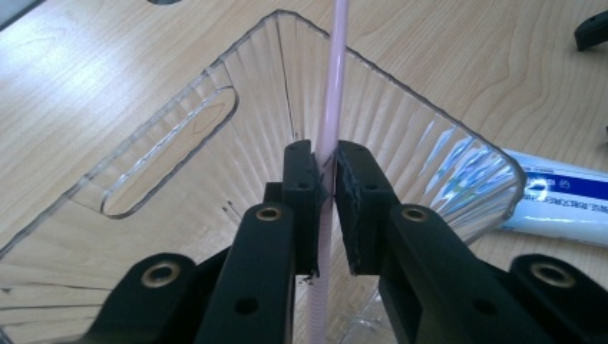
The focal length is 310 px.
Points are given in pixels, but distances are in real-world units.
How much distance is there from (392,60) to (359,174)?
0.593 feet

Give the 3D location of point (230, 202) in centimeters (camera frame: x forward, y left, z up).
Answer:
(19.5, 4.6, -1.9)

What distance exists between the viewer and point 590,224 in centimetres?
15.9

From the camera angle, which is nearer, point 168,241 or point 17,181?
point 168,241

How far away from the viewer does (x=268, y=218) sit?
7.3cm

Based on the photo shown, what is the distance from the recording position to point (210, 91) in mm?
232

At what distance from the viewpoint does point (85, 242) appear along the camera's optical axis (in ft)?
0.62

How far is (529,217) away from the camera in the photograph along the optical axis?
165 millimetres

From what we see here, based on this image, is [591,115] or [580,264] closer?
[580,264]

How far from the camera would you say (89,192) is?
0.20 meters

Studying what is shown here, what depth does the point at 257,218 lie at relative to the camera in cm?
7.3

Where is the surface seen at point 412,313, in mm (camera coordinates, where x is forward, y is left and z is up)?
(69, -24, -31)

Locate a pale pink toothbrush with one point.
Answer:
(337, 65)

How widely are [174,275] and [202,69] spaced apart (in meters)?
0.21

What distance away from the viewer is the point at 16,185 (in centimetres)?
20.6

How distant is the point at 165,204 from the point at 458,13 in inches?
10.63

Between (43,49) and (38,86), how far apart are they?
40mm

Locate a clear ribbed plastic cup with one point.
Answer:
(432, 136)

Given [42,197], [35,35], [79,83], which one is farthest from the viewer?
[35,35]
